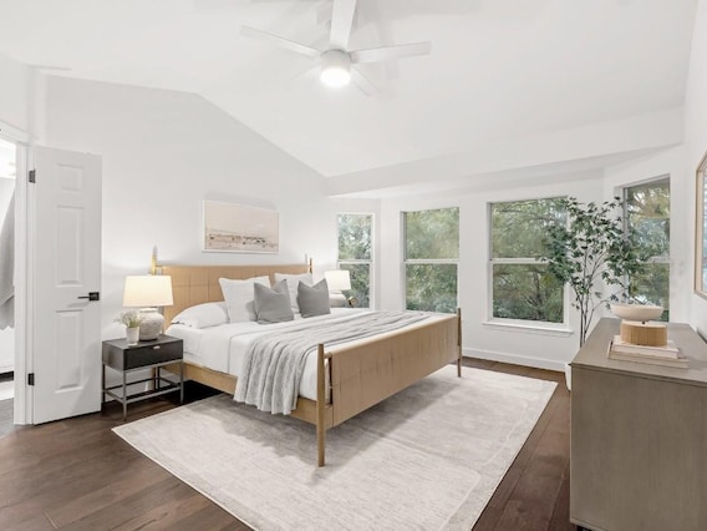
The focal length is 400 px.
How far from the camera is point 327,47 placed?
9.92 ft

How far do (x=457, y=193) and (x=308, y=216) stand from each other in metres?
2.12

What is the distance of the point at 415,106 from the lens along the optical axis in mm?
3977

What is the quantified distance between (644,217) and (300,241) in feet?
13.1

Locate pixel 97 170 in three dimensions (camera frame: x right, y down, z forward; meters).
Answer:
(-2.21, -0.82, 3.35)

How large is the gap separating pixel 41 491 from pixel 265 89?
147 inches

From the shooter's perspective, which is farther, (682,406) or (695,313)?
(695,313)

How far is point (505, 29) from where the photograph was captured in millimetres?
2905

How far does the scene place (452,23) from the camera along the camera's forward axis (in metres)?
2.92

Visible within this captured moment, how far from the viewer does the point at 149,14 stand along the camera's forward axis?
2.73 meters

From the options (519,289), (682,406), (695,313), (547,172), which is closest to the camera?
(682,406)

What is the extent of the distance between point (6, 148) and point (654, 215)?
7015 millimetres

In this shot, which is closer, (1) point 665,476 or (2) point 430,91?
(1) point 665,476

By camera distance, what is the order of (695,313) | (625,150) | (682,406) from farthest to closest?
1. (625,150)
2. (695,313)
3. (682,406)

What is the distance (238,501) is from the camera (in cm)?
211

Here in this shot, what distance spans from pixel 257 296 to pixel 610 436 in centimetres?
313

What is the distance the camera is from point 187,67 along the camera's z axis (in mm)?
3625

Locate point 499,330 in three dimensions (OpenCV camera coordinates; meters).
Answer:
(1.88, 0.84, 5.18)

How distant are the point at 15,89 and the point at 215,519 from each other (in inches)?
132

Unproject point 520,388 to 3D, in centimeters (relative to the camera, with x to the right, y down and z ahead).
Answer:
(167, 123, 402)

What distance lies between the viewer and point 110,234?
12.0 feet

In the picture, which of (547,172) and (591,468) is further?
(547,172)

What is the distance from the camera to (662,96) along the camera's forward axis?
127 inches
